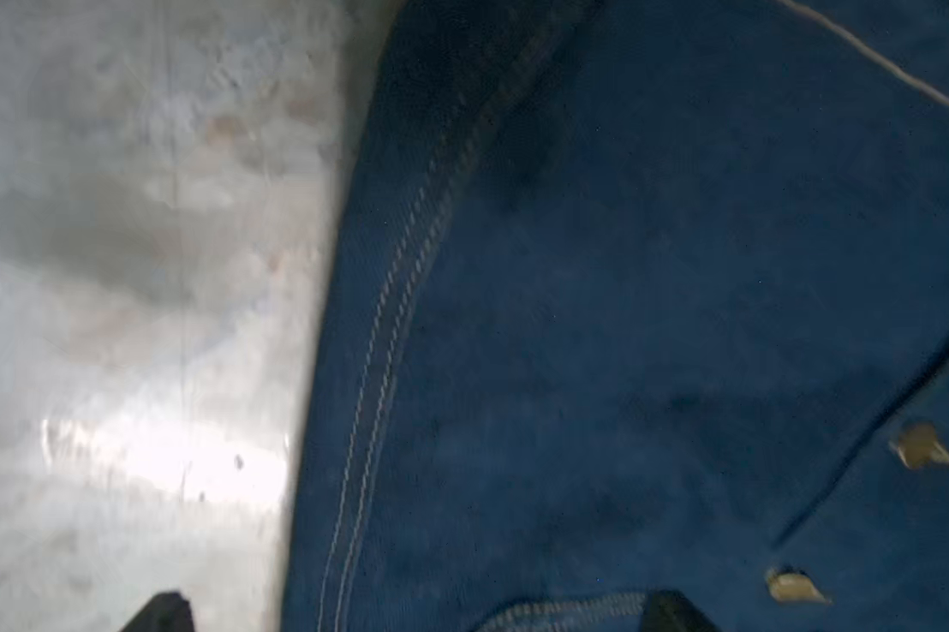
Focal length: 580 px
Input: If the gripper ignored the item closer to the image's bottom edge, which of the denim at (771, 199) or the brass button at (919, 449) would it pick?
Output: the denim
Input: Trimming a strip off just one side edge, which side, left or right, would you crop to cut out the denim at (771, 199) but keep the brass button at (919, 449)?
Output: left
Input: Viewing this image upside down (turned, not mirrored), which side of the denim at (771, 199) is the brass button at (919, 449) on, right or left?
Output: left
